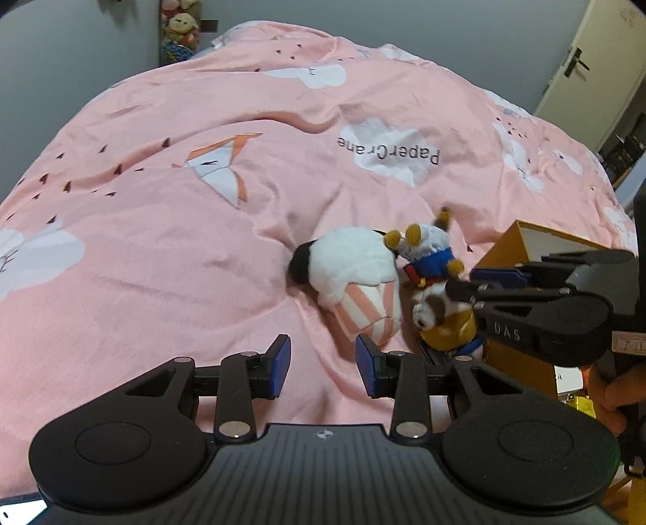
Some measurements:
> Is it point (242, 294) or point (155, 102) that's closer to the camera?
Point (242, 294)
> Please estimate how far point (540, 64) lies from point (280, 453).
~239.2cm
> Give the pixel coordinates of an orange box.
(521, 242)
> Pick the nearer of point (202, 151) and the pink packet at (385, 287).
I'd need a view that shows the pink packet, and this one doesn't.
